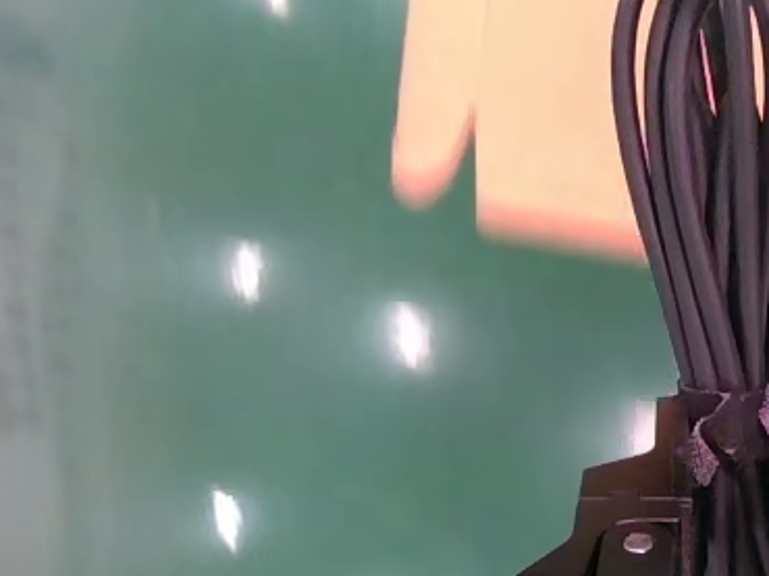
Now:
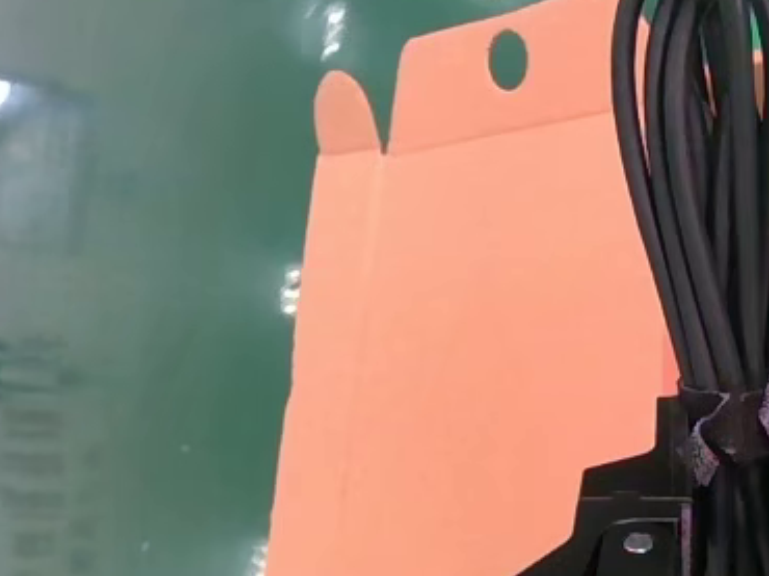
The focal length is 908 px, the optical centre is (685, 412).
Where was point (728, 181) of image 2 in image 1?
moved
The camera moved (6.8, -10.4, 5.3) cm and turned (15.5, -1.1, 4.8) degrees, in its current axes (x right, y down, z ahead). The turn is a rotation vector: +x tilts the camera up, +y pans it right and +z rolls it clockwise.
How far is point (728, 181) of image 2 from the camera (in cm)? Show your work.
Match in image 1: it moved, so can't triangulate
Depth ≈ 14.5 cm
